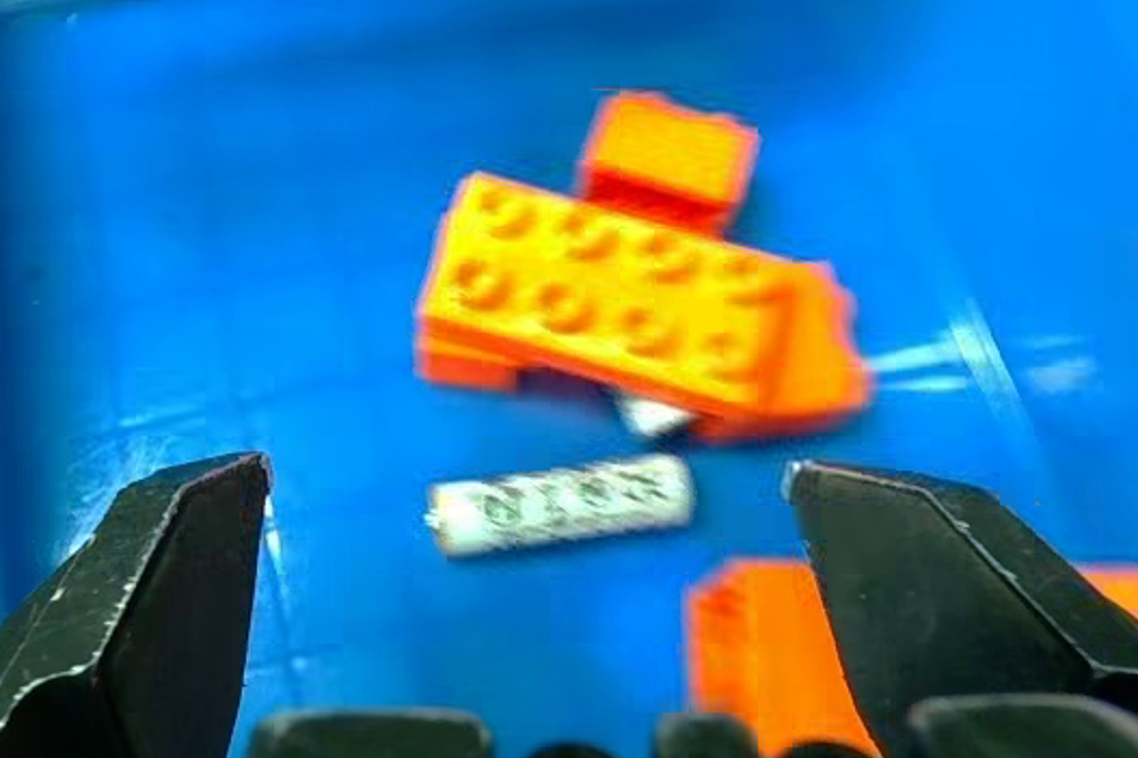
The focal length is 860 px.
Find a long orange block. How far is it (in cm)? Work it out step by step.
Location: (551, 281)
Edges: (434, 250), (780, 347)
Size in the image = sqrt((780 - 434)^2 + (347 - 250)^2) = 359 px
Actual size: about 6.4 cm
Depth = focal length * actual size / size in the image = 860 * 6.4 / 359 = 15.3 cm
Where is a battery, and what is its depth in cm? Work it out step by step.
Location: (607, 497)
Edges: (428, 523), (692, 487)
Size in the image = sqrt((692 - 428)^2 + (523 - 487)^2) = 266 px
Actual size: about 4.7 cm
Depth = focal length * actual size / size in the image = 860 * 4.7 / 266 = 15.2 cm
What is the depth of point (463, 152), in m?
0.184
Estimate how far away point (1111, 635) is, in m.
0.063
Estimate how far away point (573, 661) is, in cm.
15.1
